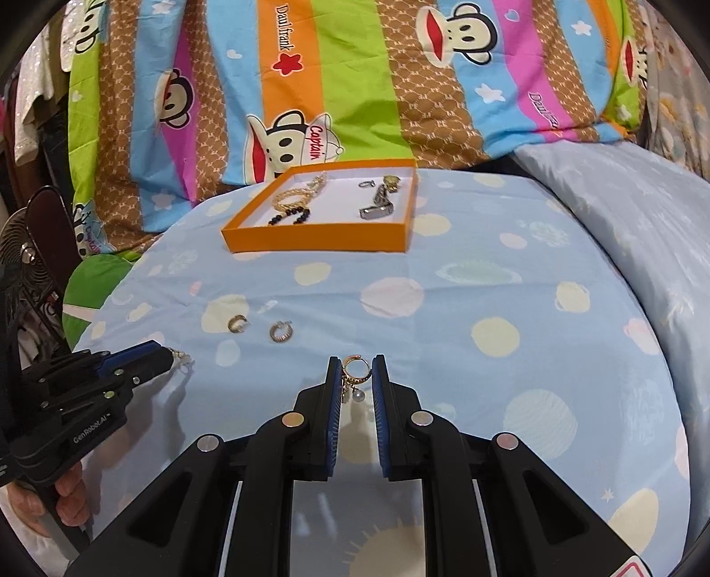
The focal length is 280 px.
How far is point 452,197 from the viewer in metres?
0.33

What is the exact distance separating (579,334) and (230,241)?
35.5 cm

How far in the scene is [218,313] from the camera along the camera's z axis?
238 millimetres

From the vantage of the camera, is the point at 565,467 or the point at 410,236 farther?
the point at 410,236

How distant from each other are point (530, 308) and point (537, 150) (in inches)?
13.92

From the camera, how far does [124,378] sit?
0.12 metres

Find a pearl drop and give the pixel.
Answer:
(356, 380)

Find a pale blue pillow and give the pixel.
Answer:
(634, 212)

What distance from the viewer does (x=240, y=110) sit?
1.574ft

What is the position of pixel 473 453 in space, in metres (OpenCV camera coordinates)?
(0.033, 0.045, 0.061)

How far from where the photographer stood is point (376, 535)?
9.7cm

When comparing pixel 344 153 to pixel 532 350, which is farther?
pixel 344 153

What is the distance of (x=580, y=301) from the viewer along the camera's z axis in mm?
176

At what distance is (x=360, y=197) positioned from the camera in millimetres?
365

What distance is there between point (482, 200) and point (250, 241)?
286mm

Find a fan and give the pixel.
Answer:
(24, 261)

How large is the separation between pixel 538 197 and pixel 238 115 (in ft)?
1.99

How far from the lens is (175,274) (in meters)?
0.31

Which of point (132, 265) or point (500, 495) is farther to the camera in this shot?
point (132, 265)

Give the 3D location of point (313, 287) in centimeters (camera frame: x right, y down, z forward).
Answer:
(-3.6, -0.1, 23.8)
